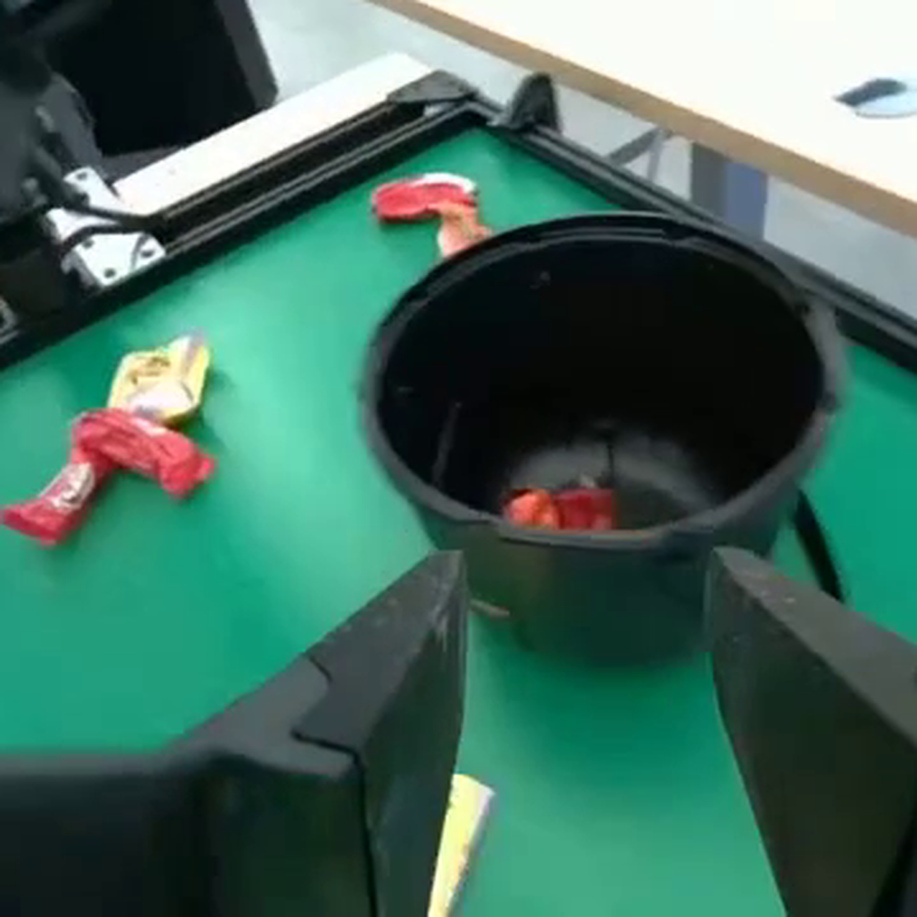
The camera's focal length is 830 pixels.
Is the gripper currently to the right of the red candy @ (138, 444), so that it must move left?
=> Yes
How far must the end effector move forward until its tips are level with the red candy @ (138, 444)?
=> That'd be 34.9 centimeters.
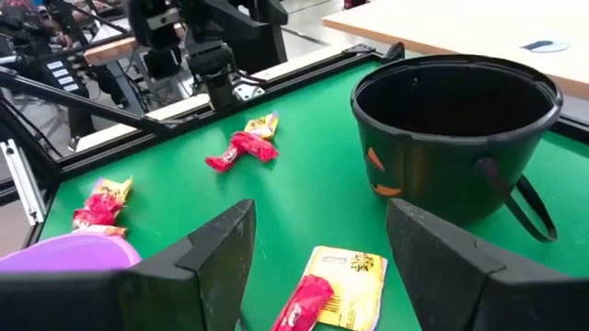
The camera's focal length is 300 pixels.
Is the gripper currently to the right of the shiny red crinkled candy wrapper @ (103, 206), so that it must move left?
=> Yes
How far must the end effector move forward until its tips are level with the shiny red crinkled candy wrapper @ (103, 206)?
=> That'd be 28.8 centimeters.
